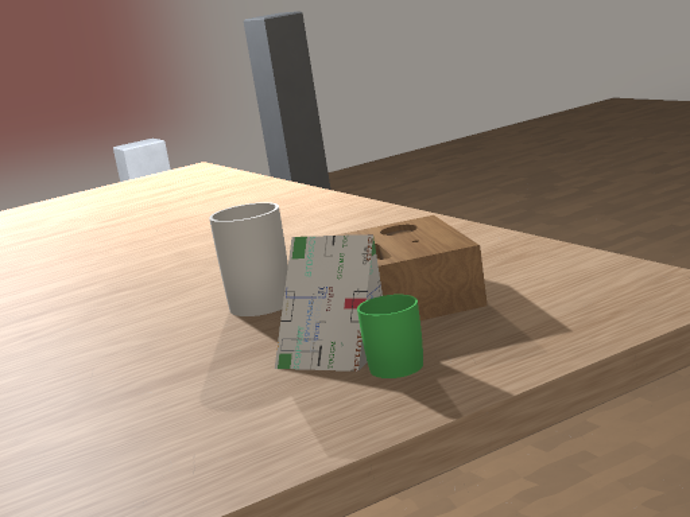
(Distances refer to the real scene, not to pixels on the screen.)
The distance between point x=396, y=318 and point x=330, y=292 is 0.077m.
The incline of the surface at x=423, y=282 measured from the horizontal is 90°.
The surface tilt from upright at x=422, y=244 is 90°.
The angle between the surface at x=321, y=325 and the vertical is 35°.
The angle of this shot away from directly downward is 74°.
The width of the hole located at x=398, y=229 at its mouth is 0.032m.
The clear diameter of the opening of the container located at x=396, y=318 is 0.038m.
